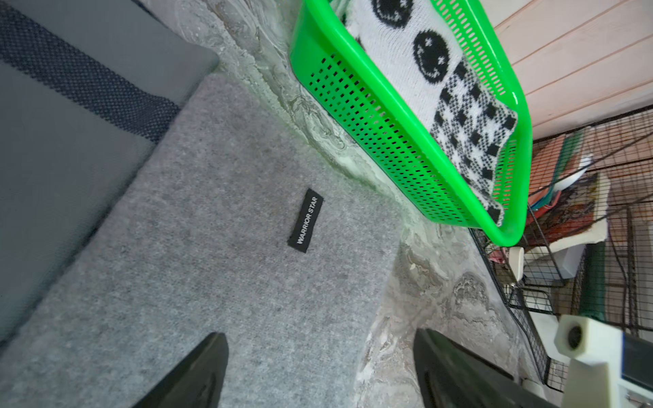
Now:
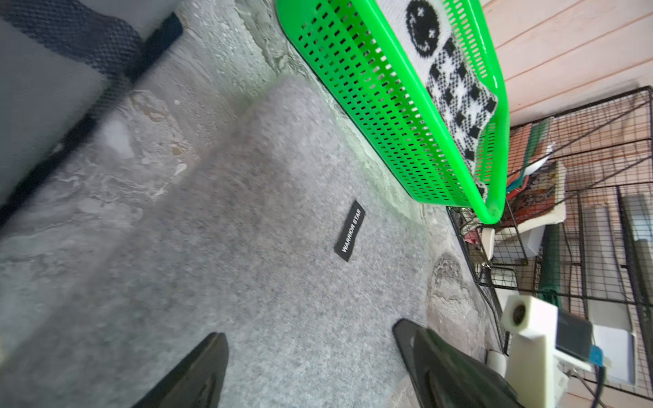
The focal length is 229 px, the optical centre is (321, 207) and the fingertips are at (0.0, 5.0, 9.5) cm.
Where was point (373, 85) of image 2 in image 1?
[377, 120]
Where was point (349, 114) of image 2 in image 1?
[359, 144]
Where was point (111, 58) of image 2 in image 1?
[158, 129]
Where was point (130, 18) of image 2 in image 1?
[172, 96]
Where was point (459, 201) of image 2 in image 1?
[471, 222]
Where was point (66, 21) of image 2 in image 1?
[129, 104]
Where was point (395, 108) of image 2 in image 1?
[399, 140]
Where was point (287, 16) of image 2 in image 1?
[299, 67]
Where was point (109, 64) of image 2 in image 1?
[156, 133]
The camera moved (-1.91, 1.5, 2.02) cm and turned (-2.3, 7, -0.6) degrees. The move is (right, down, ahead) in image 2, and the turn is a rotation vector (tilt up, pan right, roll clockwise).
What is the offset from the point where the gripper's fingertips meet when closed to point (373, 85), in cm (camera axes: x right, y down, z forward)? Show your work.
Match in image 1: (377, 120)
Lens distortion: small
With the camera's turn undone = (377, 120) rotated by (2.3, -7, 0.6) degrees = (350, 112)
Shift in y = 112 - 85 = 27 px
Pixels from centre = 112 - 207 = -95 px
Depth = (focal length · move down - pixels from centre · move ahead) / shift = (229 · 1.5 - (-95) · 2.02) / 27 = (343.5 - (-191.9)) / 27 = 535.4 / 27 = 19.8 cm
Right of the camera ≈ 4.5 cm
Down from the camera ≈ -9.9 cm
From the fingertips = (right, down, depth) - fingertips = (4.5, -9.9, 19.8) - (0.0, 5.0, 9.5) = (4.5, -14.9, 10.3) cm
If I closed now, would that point be between the fingertips? no
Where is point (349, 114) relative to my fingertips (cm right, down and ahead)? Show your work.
Match in image 1: (359, 144)
Lens distortion: small, but non-square pixels can throw off triangulation
Estimated depth ≈ 25.6 cm
Right of the camera ≈ 3.1 cm
Down from the camera ≈ -9.7 cm
From the fingertips = (right, down, depth) - fingertips = (3.1, -9.7, 25.6) - (0.0, 5.0, 9.5) = (3.1, -14.7, 16.1) cm
If I closed now, would that point be between the fingertips? no
